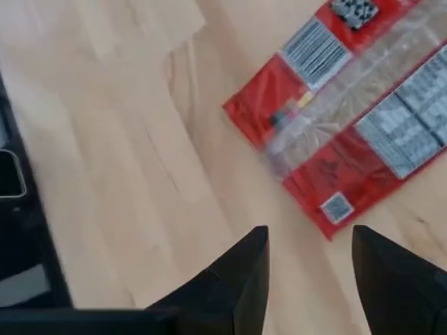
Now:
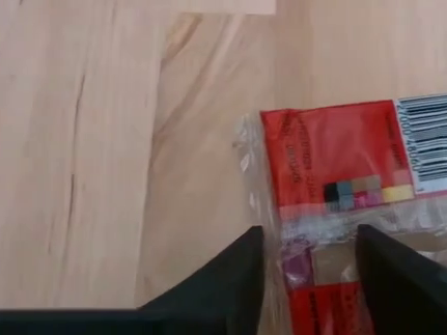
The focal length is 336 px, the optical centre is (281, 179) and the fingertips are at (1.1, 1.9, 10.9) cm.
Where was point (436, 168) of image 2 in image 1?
[317, 73]
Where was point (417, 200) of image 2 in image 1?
[316, 96]
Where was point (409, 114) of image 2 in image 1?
[290, 52]
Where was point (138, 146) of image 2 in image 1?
[182, 138]
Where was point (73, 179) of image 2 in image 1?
[169, 176]
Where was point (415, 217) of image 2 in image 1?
[319, 106]
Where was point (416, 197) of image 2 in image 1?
[315, 95]
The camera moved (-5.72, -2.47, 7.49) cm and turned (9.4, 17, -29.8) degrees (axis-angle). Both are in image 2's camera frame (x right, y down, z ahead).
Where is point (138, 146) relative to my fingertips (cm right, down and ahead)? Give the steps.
In image 1: (182, 138)
Lens distortion: small
Corrected for the turn = (182, 138) rotated by (-9.4, -17, 29.8) degrees = (93, 113)
Parallax in x = 93 − 138 = -45 px
Pixels from centre = 93 − 281 = -188 px
Depth = (focal length × move right − pixels from centre × move ahead) ÷ parallax = (336 × (-5.72) − (-188) × 7.49) ÷ (-45) = (-1921.92 − (-1408.12)) ÷ (-45) = -513.8 ÷ (-45) = 11.4 cm
Right of the camera = (x − centre x) × depth ÷ focal length = (138 − 281) × 11.4 ÷ 336 = -4.9 cm
Down from the camera = (y − centre y) × depth ÷ focal length = (146 − 179) × 11.4 ÷ 336 = -1.1 cm
Offset = (right, down, depth) − fingertips = (-4.9, -1.1, 11.4) − (1.1, 1.9, 10.9) = (-6.0, -3.0, 0.5) cm
Is that point where the fingertips would close? no
